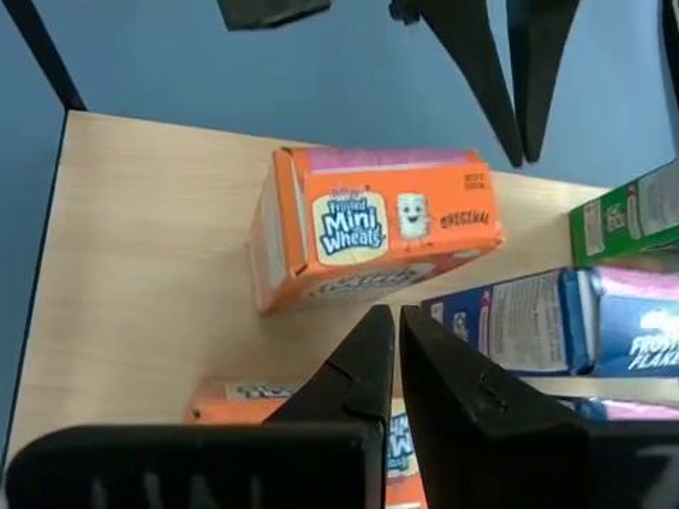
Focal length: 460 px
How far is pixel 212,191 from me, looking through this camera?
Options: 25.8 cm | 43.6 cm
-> 25.8 cm
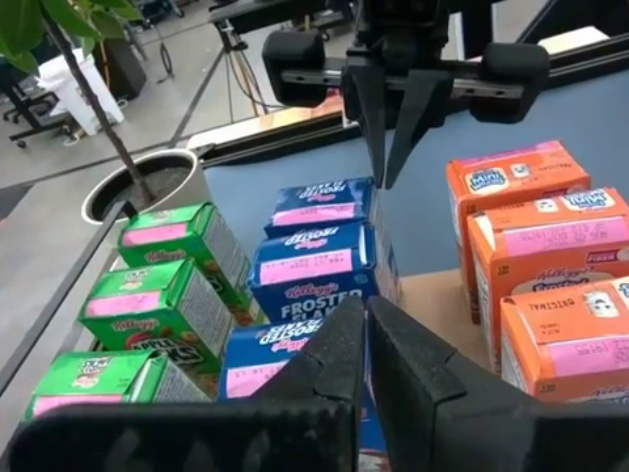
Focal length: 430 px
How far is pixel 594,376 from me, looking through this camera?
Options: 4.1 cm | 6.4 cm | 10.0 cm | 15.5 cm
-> 15.5 cm
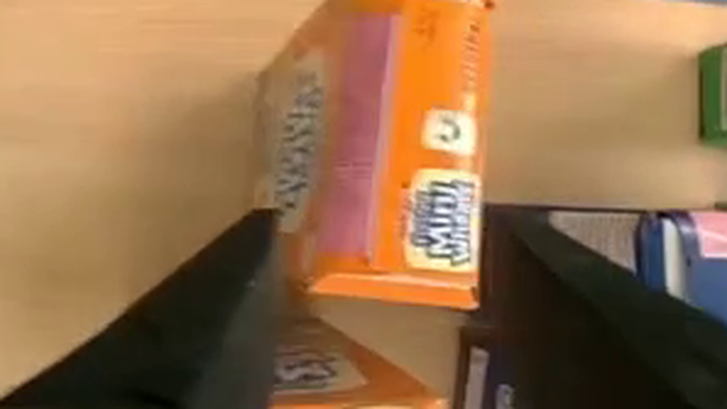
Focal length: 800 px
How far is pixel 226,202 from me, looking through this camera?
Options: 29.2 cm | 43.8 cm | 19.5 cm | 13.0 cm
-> 29.2 cm
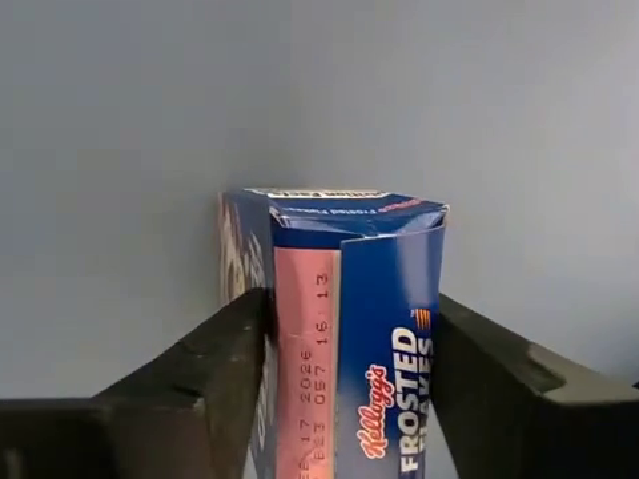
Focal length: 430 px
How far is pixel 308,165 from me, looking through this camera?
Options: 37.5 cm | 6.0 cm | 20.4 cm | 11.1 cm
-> 20.4 cm
